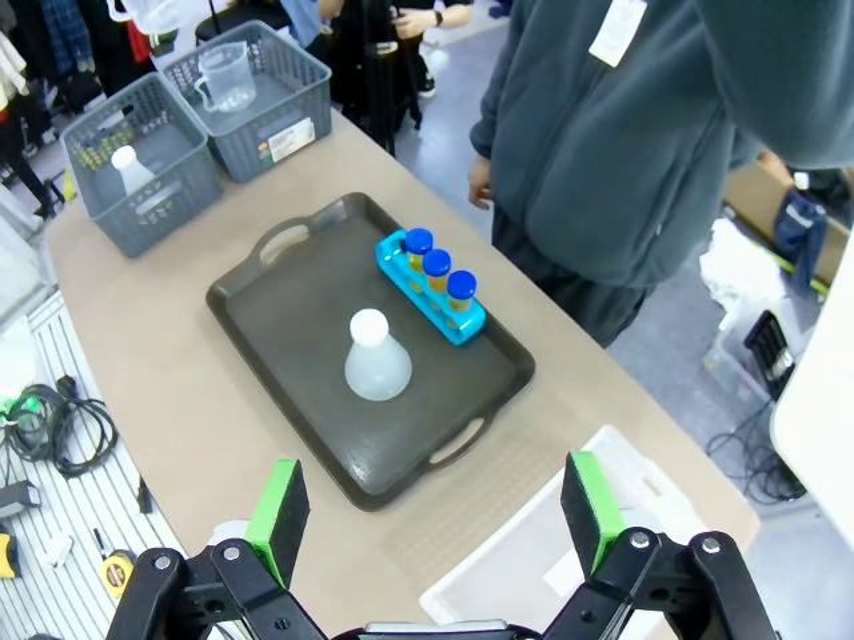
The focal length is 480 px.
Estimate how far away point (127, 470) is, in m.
0.68
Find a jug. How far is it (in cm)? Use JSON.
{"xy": [223, 67], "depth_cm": 79.4}
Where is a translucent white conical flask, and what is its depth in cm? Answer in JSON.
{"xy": [378, 370], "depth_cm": 54.8}
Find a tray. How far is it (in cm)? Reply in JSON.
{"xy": [286, 306], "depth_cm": 65.8}
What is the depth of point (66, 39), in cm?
108.4
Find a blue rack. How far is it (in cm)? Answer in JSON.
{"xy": [458, 326], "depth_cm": 59.6}
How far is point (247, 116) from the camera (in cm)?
82.5
